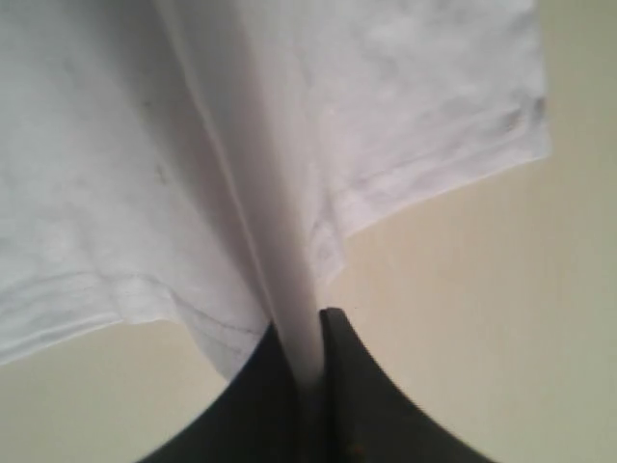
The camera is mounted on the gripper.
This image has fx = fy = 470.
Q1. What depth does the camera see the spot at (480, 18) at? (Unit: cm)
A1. About 20.9 centimetres.

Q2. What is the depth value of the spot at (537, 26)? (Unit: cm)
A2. About 21.8 centimetres.

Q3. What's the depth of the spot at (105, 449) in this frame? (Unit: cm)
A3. About 21.9 centimetres.

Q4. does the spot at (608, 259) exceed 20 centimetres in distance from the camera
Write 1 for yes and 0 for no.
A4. 1

